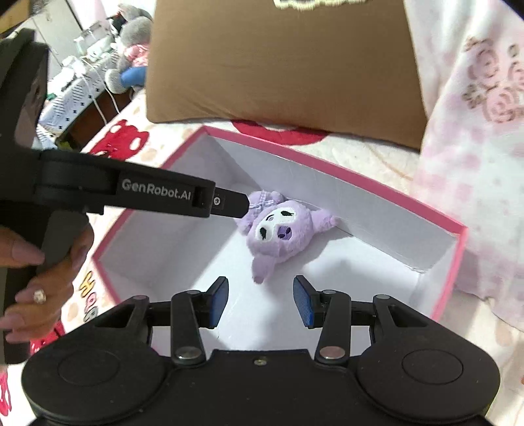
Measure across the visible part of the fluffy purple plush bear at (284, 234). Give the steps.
Actual size ≈ 5.9 cm
Edge pixels: (264, 208), (298, 252)
Size in pixels = √((298 − 264)² + (252 − 208)²) = 56 px
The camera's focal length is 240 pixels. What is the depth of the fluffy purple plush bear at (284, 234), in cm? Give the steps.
Depth = focal length × actual size ÷ size in pixels = 240 × 5.9 ÷ 56 = 25.3 cm
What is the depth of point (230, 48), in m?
0.288
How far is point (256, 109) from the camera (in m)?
0.344
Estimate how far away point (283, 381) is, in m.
0.047
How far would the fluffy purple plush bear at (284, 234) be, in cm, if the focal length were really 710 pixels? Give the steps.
Depth = focal length × actual size ÷ size in pixels = 710 × 5.9 ÷ 56 = 74.8 cm
